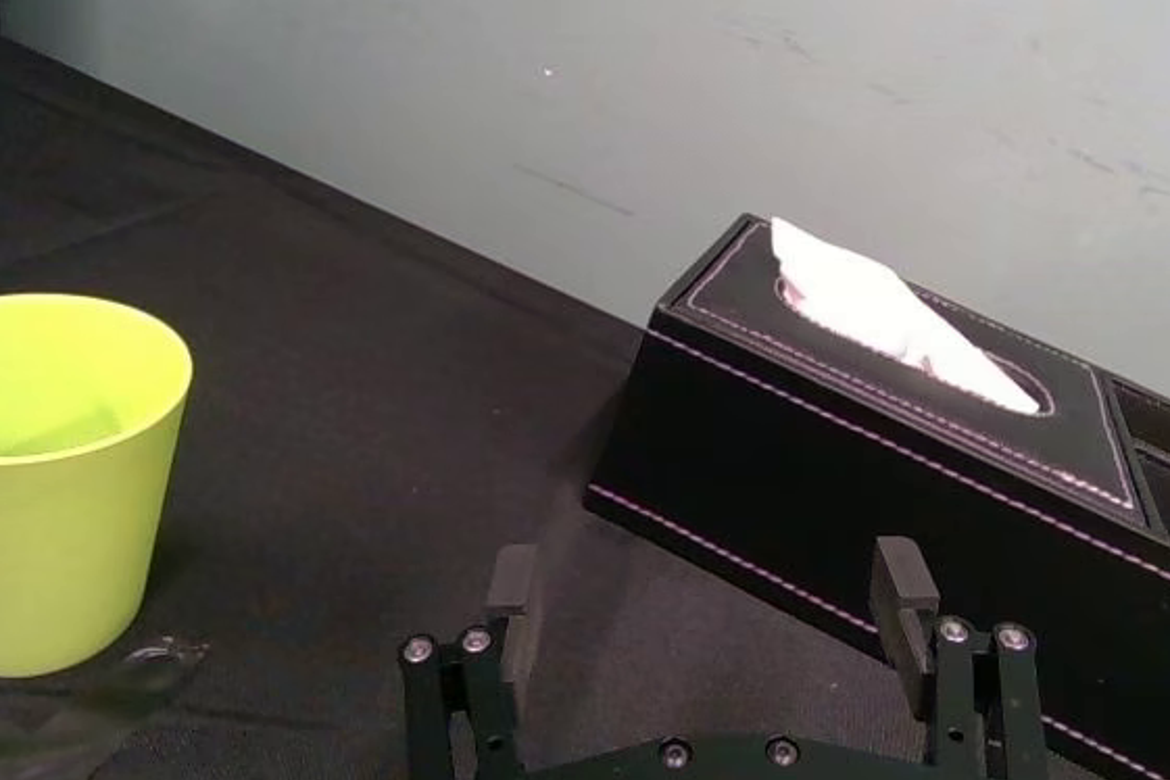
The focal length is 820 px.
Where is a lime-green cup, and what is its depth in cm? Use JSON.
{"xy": [65, 476], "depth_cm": 17.1}
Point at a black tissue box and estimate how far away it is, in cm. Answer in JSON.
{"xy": [916, 461], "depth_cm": 26.5}
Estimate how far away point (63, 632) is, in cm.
20.1
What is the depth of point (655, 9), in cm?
64.4
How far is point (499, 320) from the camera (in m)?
0.417
